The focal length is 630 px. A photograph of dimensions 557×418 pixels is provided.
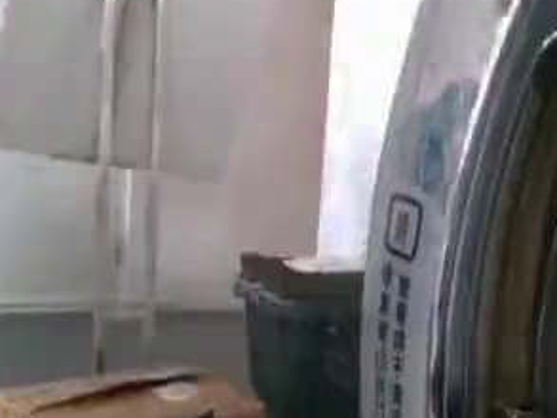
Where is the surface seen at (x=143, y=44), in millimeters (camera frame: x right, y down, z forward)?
(-331, -403, 1640)

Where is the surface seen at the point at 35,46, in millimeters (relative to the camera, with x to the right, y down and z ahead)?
(-528, -350, 1457)

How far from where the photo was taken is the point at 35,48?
1.458 metres

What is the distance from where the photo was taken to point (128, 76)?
1.645 meters

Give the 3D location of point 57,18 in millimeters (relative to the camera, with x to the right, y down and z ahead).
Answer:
(-483, -416, 1473)

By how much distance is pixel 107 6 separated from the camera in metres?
1.547

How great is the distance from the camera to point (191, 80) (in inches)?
69.58

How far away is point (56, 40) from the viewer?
58.54 inches

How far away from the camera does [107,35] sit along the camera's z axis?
156.4 centimetres

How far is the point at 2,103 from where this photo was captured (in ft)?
4.731

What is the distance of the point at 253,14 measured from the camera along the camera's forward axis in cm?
180.3

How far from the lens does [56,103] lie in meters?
1.528
